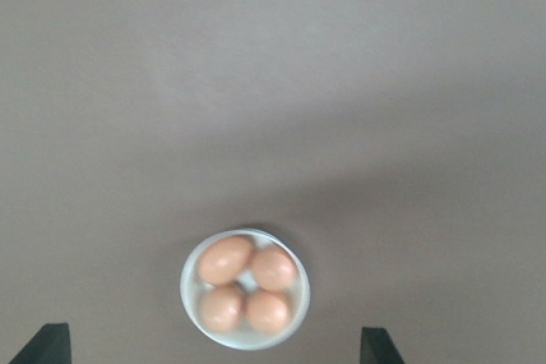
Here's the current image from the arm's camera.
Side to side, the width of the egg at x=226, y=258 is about 3.8 centimetres.
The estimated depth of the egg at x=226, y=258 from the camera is 46.8 centimetres.
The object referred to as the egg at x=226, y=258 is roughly 5.8 centimetres long.
